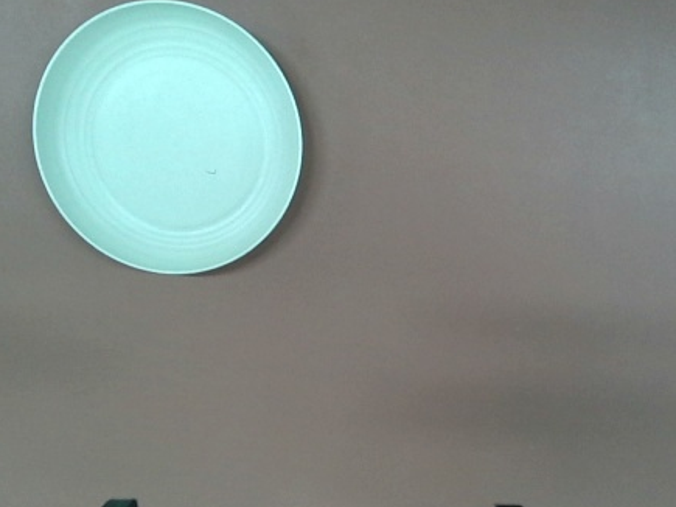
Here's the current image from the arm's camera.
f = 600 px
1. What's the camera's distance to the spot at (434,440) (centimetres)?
58.2 centimetres from the camera.
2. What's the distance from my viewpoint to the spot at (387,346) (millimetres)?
Roughly 570 millimetres.
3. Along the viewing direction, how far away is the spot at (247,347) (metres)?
Somewhere near 0.573 metres.
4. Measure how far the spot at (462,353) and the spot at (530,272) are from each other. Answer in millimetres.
About 100 millimetres, straight-line.
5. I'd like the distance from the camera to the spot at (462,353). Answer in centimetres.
Somewhere near 56.9 centimetres.
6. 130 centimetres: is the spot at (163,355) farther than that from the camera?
no
